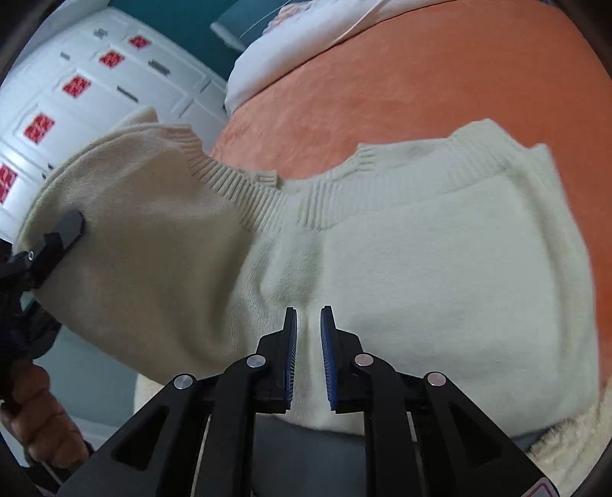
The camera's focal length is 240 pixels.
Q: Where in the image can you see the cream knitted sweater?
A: (420, 259)
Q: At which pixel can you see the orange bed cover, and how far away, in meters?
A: (420, 85), 0.245 m
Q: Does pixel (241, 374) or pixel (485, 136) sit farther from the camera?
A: I'd go with pixel (485, 136).
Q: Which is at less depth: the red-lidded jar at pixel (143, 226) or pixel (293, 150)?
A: I can't answer that: there isn't a red-lidded jar in the photo.
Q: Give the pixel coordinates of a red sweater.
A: This image doesn't seem to have a red sweater in it.
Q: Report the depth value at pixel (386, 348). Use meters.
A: That's 0.141 m.
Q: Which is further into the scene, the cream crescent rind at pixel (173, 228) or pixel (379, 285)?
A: I can't tell, because I don't see any cream crescent rind.
